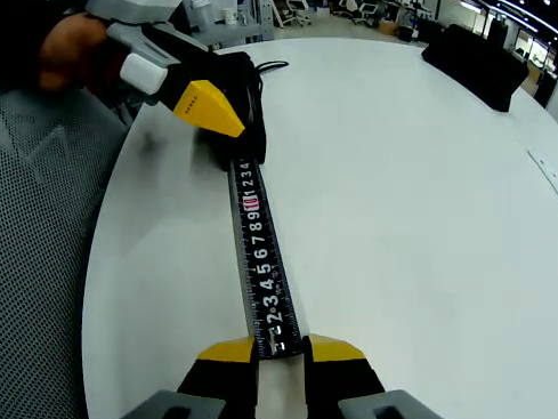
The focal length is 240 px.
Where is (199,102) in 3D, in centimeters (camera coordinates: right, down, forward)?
(-5.2, -7.2, 14.3)

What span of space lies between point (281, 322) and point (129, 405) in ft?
0.387

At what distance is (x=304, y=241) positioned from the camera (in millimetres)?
159

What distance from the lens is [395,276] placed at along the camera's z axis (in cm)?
14.0

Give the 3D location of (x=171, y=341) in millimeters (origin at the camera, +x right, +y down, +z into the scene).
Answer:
(-65, 80, 121)

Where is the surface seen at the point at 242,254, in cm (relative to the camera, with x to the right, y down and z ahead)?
(-2.1, 2.6, 13.8)

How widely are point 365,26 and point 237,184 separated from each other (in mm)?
4755

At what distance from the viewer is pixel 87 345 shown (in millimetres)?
114

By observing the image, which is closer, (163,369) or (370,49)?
(163,369)

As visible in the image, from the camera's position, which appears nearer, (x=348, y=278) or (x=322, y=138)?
(x=348, y=278)

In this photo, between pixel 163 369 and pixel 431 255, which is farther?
pixel 431 255

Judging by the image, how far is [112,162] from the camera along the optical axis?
23.8 cm

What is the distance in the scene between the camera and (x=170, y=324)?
0.418 feet

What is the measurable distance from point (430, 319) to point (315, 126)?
7.90 inches

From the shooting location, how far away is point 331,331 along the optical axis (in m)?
0.123

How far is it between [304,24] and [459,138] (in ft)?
13.849

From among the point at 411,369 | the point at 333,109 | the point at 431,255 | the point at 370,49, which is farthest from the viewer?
the point at 370,49

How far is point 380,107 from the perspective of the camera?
0.259 metres

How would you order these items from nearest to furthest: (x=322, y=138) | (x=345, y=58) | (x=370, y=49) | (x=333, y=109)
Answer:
(x=322, y=138), (x=333, y=109), (x=345, y=58), (x=370, y=49)

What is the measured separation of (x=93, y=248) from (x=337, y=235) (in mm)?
201

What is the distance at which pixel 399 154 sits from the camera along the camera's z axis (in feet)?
0.680

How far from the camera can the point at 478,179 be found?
7.39 inches

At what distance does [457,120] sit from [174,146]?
1.190ft
